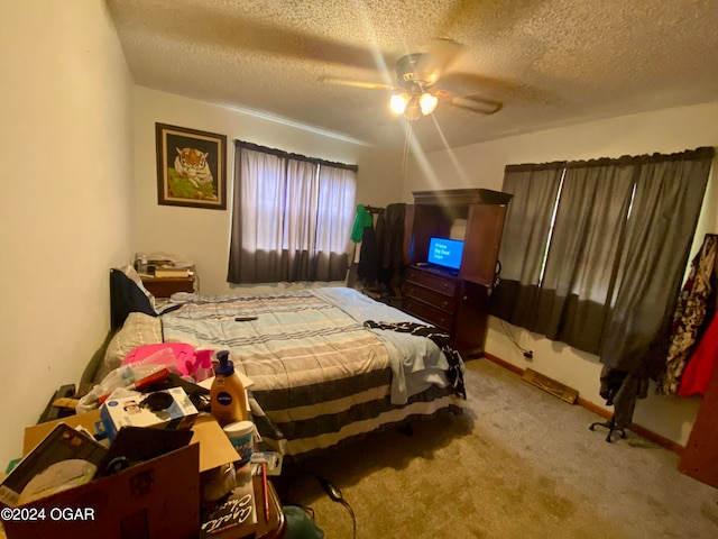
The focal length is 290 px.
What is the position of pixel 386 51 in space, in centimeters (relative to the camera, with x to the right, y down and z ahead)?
(16, -130, 175)

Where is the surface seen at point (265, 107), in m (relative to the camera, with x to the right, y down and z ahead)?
(-0.93, -1.61, 2.92)

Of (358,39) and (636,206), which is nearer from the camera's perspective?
(358,39)

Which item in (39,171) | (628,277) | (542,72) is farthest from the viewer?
(628,277)

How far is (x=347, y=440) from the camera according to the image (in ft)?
5.48

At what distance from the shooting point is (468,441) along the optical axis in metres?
2.04

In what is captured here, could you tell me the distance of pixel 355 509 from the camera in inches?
59.0

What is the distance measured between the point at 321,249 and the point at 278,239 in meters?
0.57

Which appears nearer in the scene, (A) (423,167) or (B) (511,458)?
(B) (511,458)

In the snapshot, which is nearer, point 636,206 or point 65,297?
point 65,297

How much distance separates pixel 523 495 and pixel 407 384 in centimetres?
86

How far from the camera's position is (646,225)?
2182 millimetres

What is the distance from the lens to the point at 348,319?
2227 millimetres

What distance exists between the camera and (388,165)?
4285 millimetres

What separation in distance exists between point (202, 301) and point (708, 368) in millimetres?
3548

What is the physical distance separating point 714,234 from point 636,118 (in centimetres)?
103

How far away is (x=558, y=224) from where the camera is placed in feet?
9.04

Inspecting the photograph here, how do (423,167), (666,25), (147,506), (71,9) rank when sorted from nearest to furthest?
1. (147,506)
2. (71,9)
3. (666,25)
4. (423,167)

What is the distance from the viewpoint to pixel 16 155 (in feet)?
2.47

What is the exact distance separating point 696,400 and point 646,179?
5.29 feet

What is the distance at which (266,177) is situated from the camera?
333 cm

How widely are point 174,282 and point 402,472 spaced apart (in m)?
2.45

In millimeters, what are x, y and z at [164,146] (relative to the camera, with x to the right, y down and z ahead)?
(-1887, -1191, 2855)
